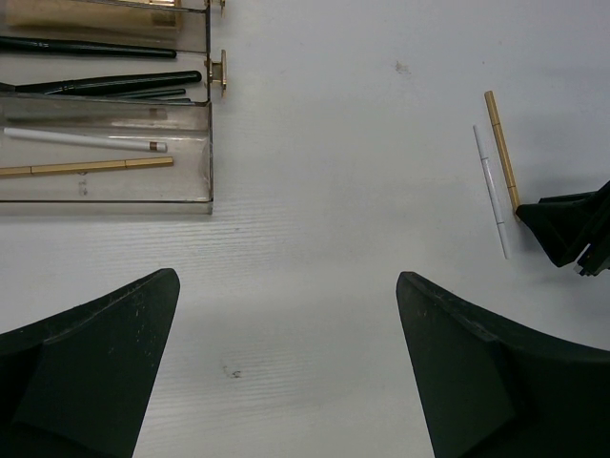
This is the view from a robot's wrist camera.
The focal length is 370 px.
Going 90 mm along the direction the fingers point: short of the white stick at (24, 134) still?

Yep.

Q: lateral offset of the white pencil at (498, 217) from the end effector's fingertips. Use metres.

Maybe 0.223 m right.

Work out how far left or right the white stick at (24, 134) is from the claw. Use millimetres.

About 228 mm left.

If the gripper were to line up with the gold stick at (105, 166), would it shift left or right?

Pretty sure it's left.

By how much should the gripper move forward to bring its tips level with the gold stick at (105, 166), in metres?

It's 0.167 m.

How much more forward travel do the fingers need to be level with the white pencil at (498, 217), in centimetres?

Something like 19.4 cm.

